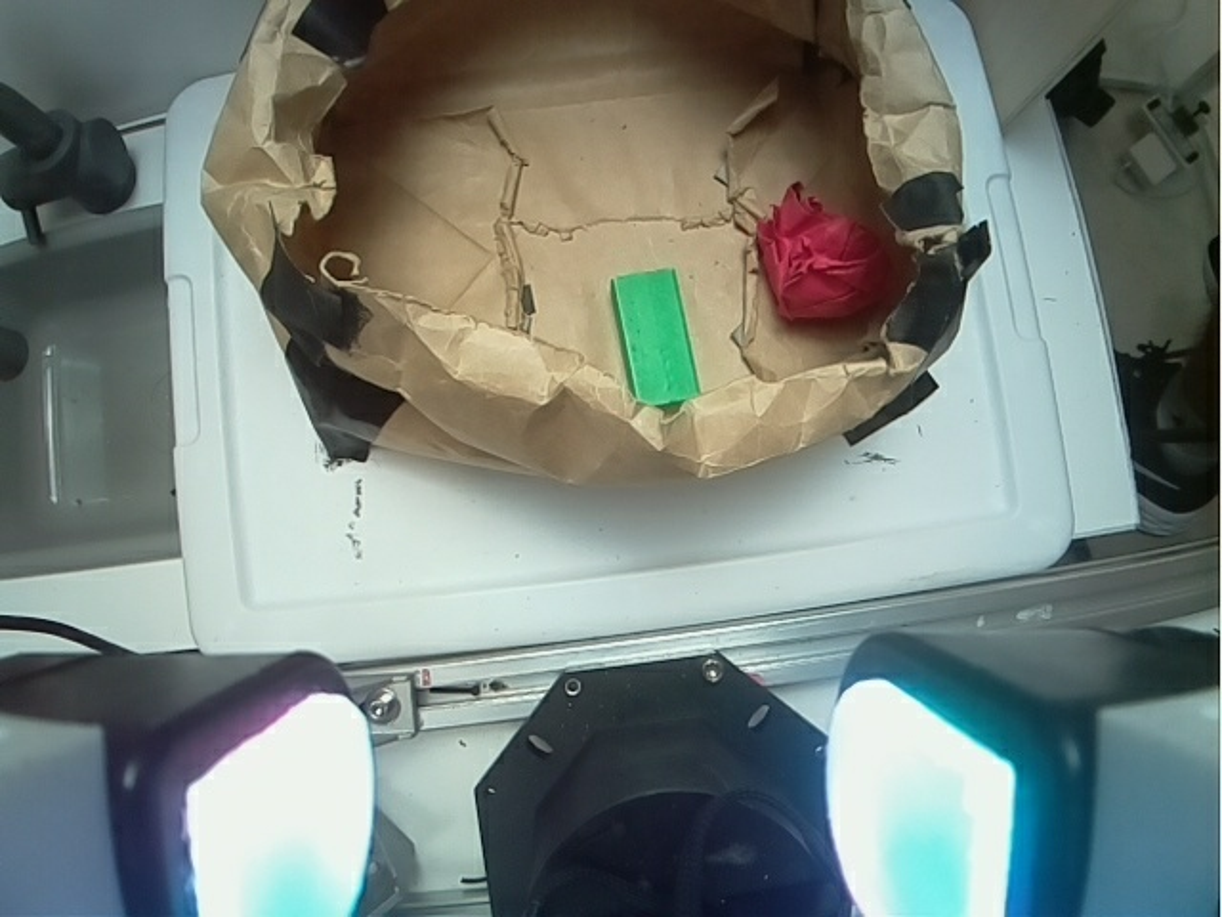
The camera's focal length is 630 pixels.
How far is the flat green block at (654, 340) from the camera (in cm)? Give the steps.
Physical span: about 3.1 cm
Edge pixels: (623, 347), (690, 334)
Span in pixels = sqrt((690 - 623)^2 + (347 - 334)^2) = 68 px
Distance = focal length * physical span / span in pixels = 630 * 3.1 / 68 = 28.7 cm
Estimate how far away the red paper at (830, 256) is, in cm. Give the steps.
Physical span: about 4.9 cm
Edge pixels: (789, 323), (853, 221)
Span in pixels = sqrt((853 - 789)^2 + (323 - 221)^2) = 120 px
Distance = focal length * physical span / span in pixels = 630 * 4.9 / 120 = 25.7 cm
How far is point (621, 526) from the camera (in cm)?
29.2
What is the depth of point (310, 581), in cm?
29.1
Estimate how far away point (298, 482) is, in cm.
29.5
